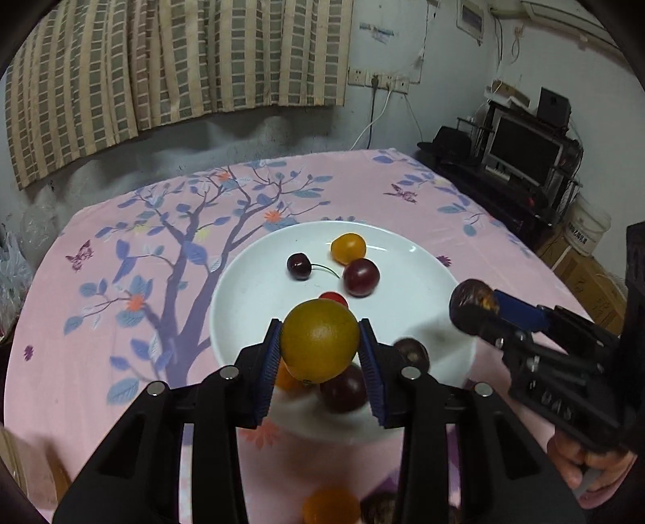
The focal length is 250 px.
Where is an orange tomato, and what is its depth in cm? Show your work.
Pixel: (348, 248)
Edge pixels: (331, 257), (364, 240)
Size in the image = √((364 − 331)² + (257 − 240)²) = 37 px
Actual size ≈ 4.3 cm
Depth = focal length × actual size / size in the image = 250 × 4.3 / 37 = 29.1 cm
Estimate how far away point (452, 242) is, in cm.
34.7
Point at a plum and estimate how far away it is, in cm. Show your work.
Pixel: (361, 277)
Edge pixels: (352, 297), (368, 259)
Size in the image = √((368 − 352)² + (297 − 259)²) = 41 px
Actual size ≈ 4.2 cm
Depth = focal length × actual size / size in the image = 250 × 4.2 / 41 = 25.6 cm
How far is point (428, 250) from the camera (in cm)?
33.4
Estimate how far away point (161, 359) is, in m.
0.191
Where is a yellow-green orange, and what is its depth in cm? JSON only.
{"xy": [319, 341], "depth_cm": 9.9}
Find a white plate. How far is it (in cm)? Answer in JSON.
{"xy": [250, 290], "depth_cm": 25.3}
